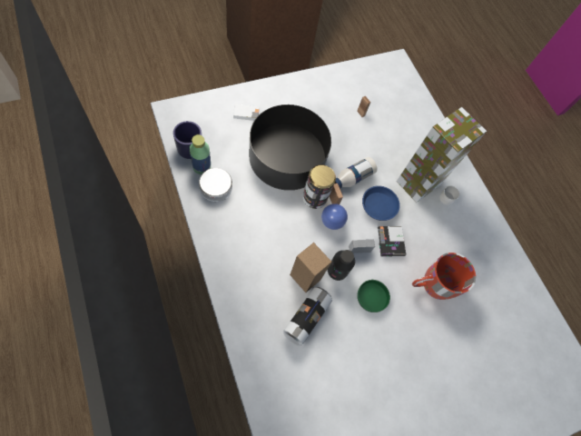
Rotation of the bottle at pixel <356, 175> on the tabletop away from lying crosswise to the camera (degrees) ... 33 deg
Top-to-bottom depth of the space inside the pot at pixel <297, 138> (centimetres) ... 8.6 centimetres
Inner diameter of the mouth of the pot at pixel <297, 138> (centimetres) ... 21.1 centimetres
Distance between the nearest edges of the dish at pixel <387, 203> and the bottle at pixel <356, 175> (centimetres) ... 2.9 centimetres
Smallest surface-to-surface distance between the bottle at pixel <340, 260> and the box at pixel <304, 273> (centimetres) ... 2.5 centimetres
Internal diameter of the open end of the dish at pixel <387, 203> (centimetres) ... 9.6 centimetres
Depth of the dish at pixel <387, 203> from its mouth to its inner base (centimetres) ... 1.7 centimetres
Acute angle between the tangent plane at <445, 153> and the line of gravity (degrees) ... 0 deg
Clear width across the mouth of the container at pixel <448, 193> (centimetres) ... 4.1 centimetres
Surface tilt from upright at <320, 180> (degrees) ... 89 deg
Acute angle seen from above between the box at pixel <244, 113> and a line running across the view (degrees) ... 3 deg
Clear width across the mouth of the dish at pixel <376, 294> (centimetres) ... 7.6 centimetres
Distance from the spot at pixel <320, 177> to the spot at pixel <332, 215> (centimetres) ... 10.2 centimetres
